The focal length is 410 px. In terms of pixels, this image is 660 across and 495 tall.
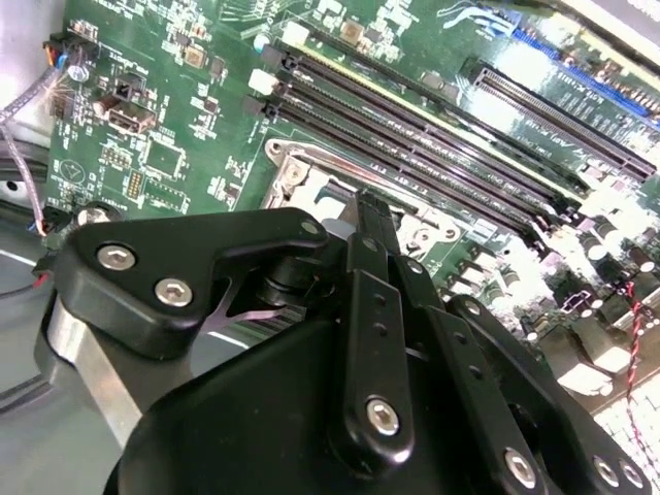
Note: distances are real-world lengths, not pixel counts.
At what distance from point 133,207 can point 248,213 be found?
0.125 m

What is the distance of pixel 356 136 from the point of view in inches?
6.92

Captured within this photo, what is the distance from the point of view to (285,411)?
0.215 ft

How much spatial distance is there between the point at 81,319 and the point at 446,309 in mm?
92

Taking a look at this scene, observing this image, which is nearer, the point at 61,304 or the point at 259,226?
the point at 61,304

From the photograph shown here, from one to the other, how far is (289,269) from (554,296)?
0.170m

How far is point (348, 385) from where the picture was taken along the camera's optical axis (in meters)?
0.067

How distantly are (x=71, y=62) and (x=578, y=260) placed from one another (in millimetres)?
243

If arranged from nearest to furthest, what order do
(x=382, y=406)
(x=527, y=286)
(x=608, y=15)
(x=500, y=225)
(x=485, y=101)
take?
(x=382, y=406), (x=608, y=15), (x=485, y=101), (x=500, y=225), (x=527, y=286)

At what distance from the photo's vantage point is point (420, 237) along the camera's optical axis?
19.7cm

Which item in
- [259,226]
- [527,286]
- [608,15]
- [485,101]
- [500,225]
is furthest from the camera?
[527,286]

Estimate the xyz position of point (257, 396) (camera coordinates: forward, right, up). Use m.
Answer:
(0.066, -0.012, -0.024)

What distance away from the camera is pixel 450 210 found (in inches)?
7.63

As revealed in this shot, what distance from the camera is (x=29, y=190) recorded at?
17.9 centimetres

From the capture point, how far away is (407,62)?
15.9 cm

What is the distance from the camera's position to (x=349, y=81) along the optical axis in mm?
162

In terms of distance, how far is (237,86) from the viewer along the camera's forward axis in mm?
169

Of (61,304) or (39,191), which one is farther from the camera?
(39,191)

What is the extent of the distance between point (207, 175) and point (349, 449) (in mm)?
158

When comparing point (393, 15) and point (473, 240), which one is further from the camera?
point (473, 240)

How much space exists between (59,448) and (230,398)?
5.93 inches

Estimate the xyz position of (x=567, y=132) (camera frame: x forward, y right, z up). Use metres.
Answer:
(0.165, 0.098, 0.046)

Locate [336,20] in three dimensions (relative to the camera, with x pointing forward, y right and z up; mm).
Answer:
(152, 3, 85)
